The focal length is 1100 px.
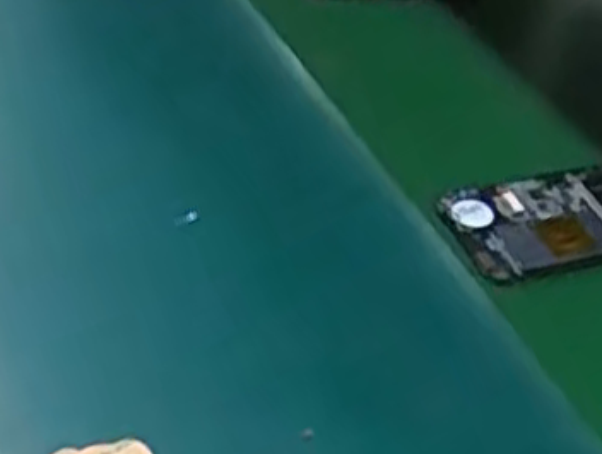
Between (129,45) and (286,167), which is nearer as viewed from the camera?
(286,167)

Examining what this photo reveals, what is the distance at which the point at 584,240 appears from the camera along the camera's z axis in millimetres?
517

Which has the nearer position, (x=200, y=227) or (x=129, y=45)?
(x=200, y=227)

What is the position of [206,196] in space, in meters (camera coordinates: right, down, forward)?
(-0.045, -0.015, 0.522)

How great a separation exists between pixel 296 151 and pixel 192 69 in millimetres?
93

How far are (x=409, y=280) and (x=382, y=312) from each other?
0.024 metres

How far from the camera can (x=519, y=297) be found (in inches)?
19.76

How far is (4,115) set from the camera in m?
0.568

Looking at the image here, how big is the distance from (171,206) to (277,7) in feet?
0.717

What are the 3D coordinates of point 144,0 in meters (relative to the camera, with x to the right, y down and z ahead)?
(-0.092, -0.133, 0.652)

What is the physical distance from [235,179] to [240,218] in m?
0.027

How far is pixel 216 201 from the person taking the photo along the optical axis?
0.519 metres

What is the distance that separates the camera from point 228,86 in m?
0.574

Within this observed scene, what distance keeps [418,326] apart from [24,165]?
8.31 inches

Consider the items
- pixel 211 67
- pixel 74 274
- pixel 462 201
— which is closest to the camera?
pixel 74 274

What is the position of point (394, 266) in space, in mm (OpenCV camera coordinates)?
(41, 17, 485)

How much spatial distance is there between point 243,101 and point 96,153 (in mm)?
79

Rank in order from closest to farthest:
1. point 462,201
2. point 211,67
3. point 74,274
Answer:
1. point 74,274
2. point 462,201
3. point 211,67

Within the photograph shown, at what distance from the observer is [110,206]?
516 mm

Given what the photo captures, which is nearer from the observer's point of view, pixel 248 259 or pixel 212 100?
pixel 248 259

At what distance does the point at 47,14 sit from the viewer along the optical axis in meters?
0.647

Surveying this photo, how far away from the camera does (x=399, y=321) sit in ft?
1.508

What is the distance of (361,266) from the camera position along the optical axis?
0.484 m
